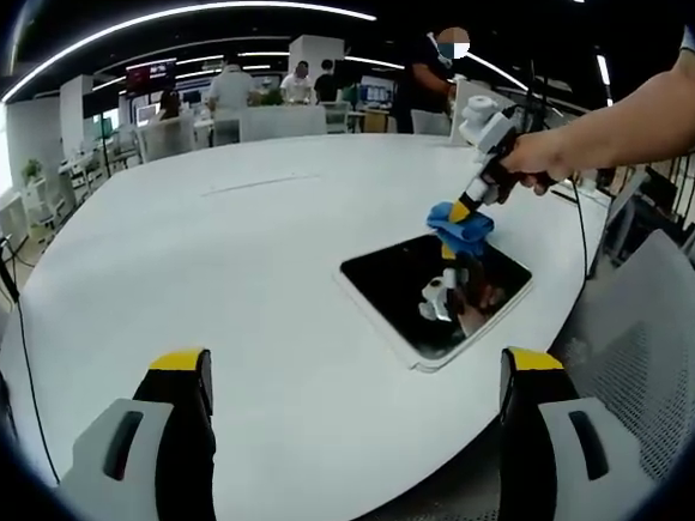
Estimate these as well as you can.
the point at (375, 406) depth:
182 millimetres.
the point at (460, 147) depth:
1285 millimetres.
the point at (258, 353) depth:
219 millimetres.
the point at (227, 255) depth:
346 millimetres.
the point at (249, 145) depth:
1138 millimetres.
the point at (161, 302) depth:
255 millimetres.
